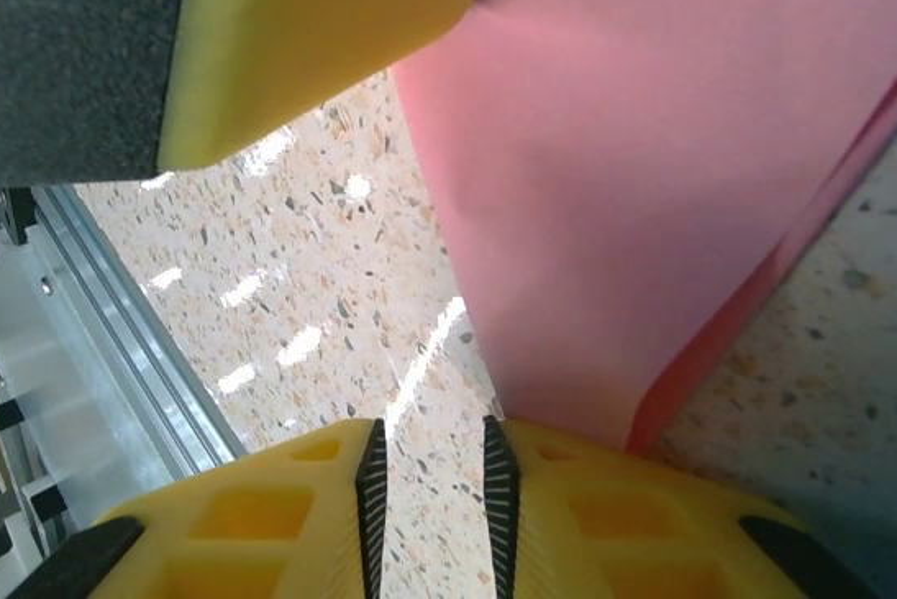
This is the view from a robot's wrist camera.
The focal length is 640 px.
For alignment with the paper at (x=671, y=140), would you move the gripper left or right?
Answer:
right
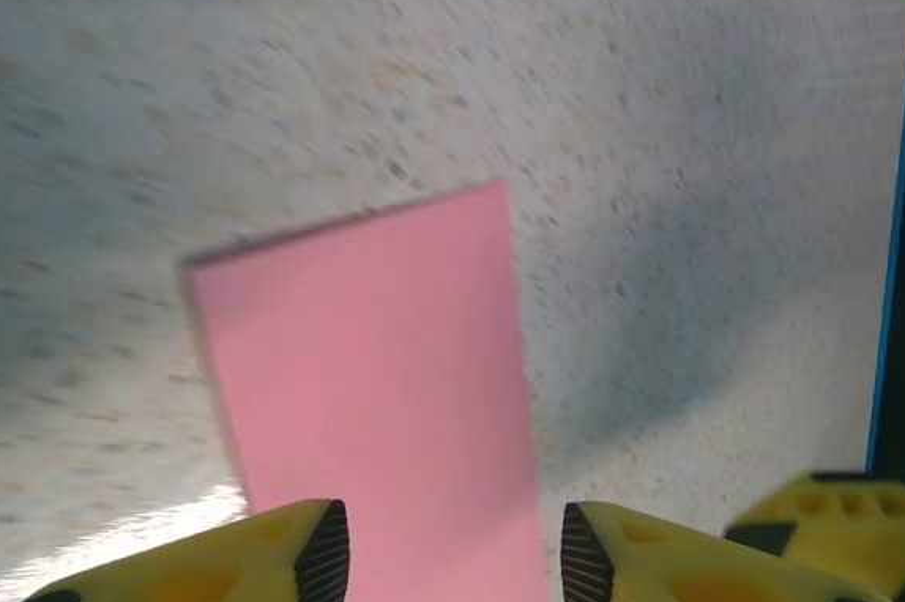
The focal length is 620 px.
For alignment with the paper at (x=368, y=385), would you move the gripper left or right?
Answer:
left
